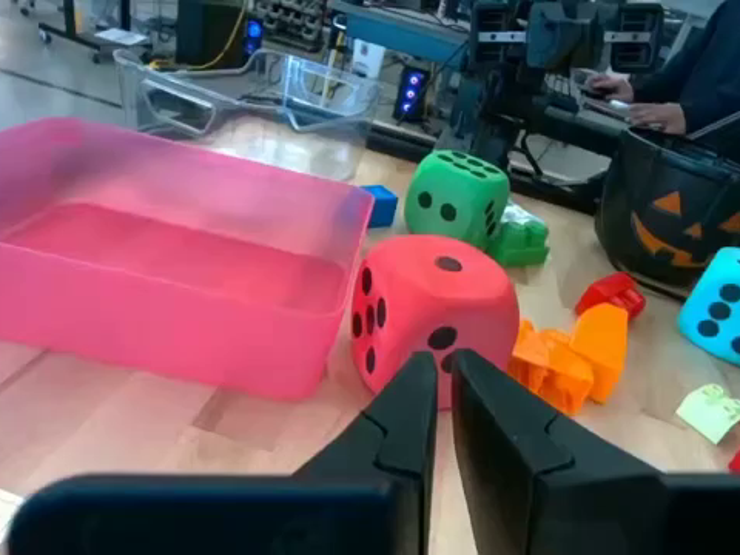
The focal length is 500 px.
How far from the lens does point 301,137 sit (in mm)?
477

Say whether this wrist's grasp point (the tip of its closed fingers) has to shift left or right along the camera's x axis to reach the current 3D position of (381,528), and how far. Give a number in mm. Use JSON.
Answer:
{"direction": "left", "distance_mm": 16}

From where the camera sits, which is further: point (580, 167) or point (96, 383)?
point (580, 167)

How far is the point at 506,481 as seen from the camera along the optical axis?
0.222 ft

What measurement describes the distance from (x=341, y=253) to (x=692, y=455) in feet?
0.93

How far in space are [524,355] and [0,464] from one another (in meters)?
0.28

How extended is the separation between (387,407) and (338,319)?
6.62 inches

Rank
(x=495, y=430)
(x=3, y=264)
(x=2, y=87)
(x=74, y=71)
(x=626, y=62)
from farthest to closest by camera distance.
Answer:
(x=74, y=71) > (x=2, y=87) > (x=626, y=62) > (x=3, y=264) > (x=495, y=430)

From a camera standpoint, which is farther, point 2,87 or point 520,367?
point 2,87

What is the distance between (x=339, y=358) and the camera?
32.1 centimetres

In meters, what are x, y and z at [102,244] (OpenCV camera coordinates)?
(-0.195, -0.024, 0.377)

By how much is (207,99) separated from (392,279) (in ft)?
0.78

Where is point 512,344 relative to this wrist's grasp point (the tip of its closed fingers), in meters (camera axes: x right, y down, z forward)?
(0.062, 0.017, 0.163)

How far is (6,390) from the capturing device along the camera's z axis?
0.827ft

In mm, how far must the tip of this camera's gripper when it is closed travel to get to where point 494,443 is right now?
36

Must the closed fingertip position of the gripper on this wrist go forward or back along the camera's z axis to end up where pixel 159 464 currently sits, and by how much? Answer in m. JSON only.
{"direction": "forward", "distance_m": 0.125}

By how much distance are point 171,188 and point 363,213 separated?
0.517ft

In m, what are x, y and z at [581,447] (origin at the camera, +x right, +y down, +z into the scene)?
(0.027, 0.022, 0.062)

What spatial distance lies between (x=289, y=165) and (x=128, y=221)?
15.5 cm

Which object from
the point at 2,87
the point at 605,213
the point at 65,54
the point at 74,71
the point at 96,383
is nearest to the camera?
the point at 96,383

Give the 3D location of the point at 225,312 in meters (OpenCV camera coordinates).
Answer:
(-0.065, 0.016, 0.233)

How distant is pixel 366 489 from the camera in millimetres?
35

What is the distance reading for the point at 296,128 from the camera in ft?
1.52

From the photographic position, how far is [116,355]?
265 mm

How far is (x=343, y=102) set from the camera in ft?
1.90

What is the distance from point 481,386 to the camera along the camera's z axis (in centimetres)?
8.4

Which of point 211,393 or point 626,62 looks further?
point 626,62
